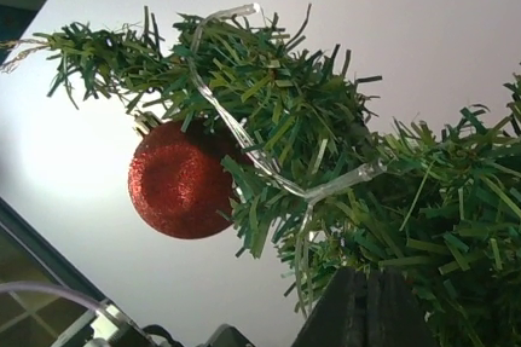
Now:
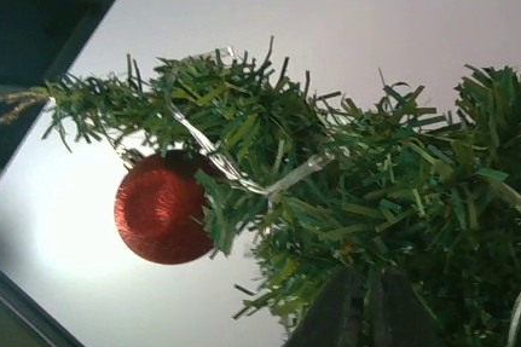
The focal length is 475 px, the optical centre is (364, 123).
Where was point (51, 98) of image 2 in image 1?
[57, 49]
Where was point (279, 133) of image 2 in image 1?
[323, 130]
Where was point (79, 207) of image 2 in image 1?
[66, 127]
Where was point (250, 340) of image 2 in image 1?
[234, 272]
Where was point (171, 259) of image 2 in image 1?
[189, 235]
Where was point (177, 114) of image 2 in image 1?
[204, 89]
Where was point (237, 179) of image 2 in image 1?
[271, 175]
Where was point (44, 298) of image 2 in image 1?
[29, 213]
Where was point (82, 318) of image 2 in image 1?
[68, 236]
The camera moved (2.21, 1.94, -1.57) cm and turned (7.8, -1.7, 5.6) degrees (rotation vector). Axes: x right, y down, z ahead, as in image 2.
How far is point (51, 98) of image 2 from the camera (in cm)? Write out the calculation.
In image 1: (57, 49)
Lens distortion: small
With the camera's turn undone = (57, 49) rotated by (-7.8, 1.7, -5.6) degrees = (76, 144)
Shift in y = 144 - 98 = 46 px
Pixels from centre = 144 - 123 = 21 px
Depth = (focal length * move down - pixels from centre * move ahead) / shift = (475 * 1.94 - 21 * (-1.57)) / 46 = (921.5 - (-32.97)) / 46 = 954.47 / 46 = 20.7 cm
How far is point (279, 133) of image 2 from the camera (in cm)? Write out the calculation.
In image 1: (323, 130)
Lens distortion: small
With the camera's turn undone = (323, 130) rotated by (-7.8, 1.7, -5.6) degrees = (341, 198)
Shift in y = 198 - 133 = 65 px
Pixels from centre = 198 - 123 = 75 px
Depth = (focal length * move down - pixels from centre * move ahead) / shift = (475 * 1.94 - 75 * (-1.57)) / 65 = (921.5 - (-117.75)) / 65 = 1039.25 / 65 = 16.0 cm
